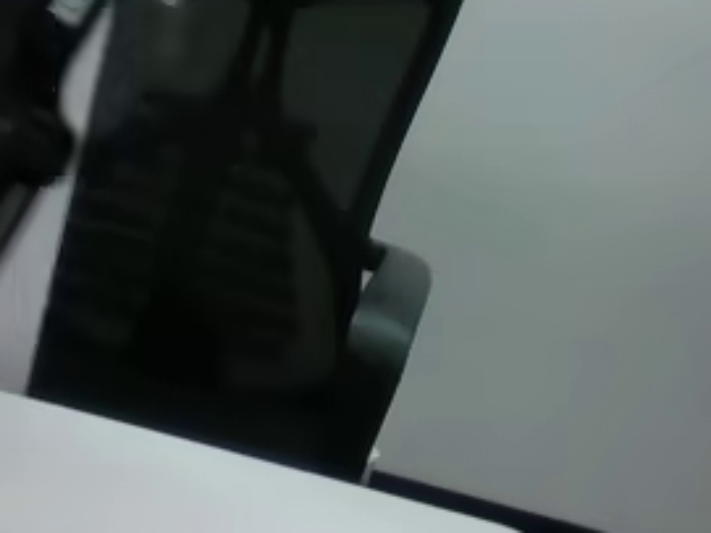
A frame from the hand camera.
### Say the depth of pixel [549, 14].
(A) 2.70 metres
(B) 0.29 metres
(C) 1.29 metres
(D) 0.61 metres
(A) 2.70 metres

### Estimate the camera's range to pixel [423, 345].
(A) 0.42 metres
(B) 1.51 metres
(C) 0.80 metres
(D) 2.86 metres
(D) 2.86 metres

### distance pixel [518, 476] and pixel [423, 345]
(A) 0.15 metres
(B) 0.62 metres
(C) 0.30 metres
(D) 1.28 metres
(C) 0.30 metres

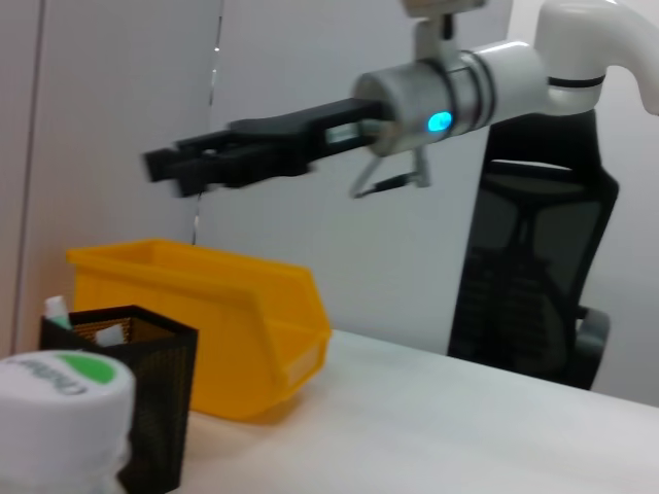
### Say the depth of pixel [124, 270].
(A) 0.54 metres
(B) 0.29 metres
(A) 0.54 metres

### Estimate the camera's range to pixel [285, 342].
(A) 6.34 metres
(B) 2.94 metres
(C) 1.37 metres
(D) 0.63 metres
(D) 0.63 metres

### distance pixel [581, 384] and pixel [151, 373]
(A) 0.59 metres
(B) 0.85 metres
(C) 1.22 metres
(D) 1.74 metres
(C) 1.22 metres

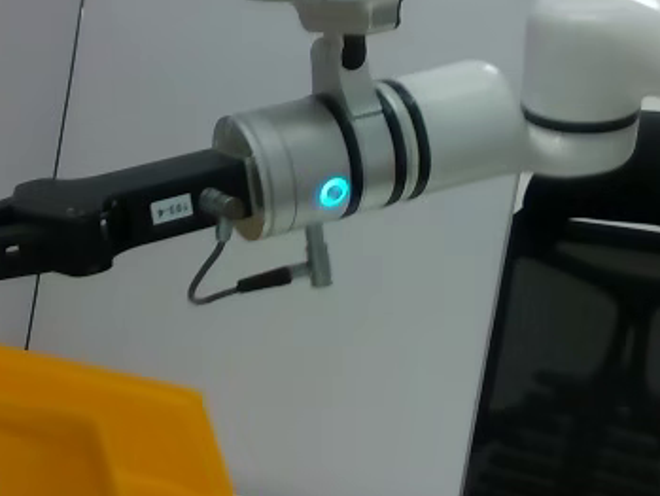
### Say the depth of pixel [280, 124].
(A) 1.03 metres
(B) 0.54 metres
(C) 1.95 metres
(B) 0.54 metres

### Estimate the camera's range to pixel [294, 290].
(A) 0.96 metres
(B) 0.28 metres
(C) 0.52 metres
(A) 0.96 metres

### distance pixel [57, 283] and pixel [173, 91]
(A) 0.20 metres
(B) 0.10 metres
(A) 0.20 metres

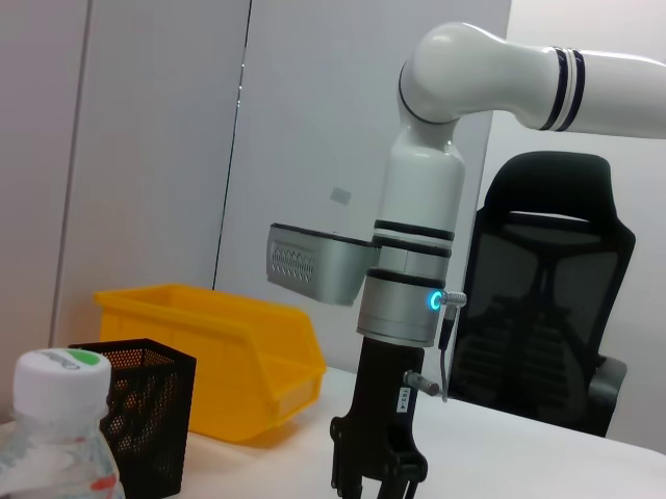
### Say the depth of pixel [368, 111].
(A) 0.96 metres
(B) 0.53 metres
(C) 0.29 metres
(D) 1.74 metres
(A) 0.96 metres

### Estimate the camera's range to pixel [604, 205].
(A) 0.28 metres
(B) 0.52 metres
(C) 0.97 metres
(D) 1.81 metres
(D) 1.81 metres

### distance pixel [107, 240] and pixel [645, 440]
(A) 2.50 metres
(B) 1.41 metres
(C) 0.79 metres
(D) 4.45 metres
(A) 2.50 metres

